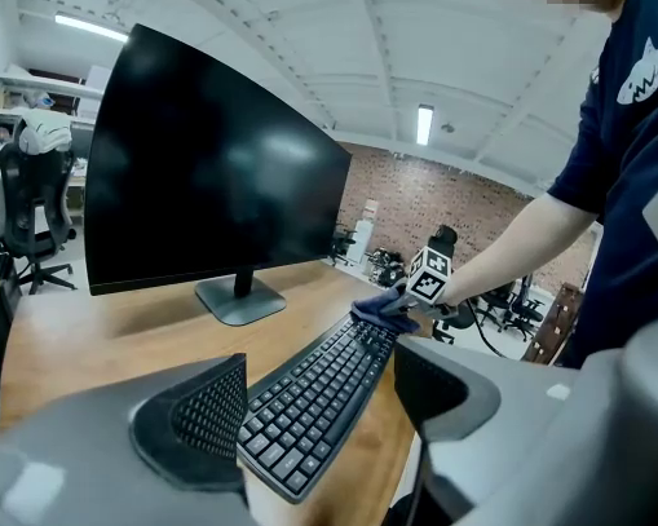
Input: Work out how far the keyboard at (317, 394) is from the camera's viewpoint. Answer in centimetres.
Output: The depth is 26.2 cm.
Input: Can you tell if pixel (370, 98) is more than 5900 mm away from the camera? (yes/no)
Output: No.
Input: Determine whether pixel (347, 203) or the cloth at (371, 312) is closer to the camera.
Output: Going with the cloth at (371, 312).
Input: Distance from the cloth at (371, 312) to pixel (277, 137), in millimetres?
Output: About 460 mm.
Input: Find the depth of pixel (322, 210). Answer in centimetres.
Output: The depth is 55.3 cm.
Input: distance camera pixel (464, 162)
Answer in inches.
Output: Roughly 127.1 in.
